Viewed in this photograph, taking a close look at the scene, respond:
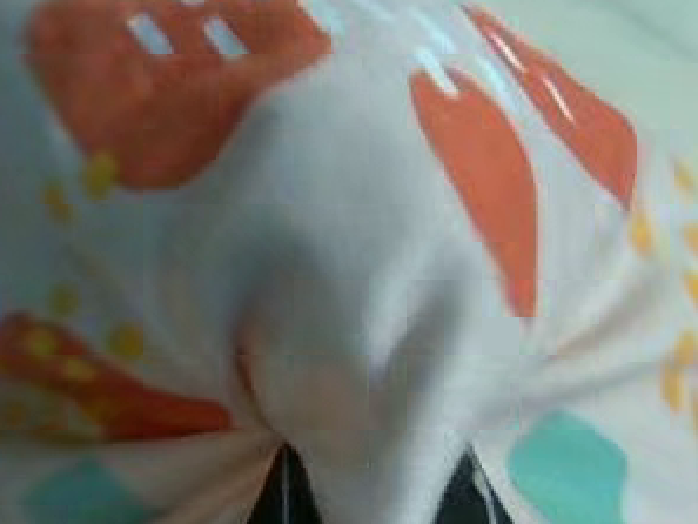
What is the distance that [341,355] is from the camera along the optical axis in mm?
82

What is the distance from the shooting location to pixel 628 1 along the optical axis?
0.951m

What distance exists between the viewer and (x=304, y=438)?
0.264 feet

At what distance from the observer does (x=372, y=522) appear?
2.94 inches

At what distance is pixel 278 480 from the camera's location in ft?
0.264

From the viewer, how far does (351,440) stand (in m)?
0.080

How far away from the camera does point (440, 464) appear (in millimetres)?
77

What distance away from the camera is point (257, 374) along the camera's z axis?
89 millimetres
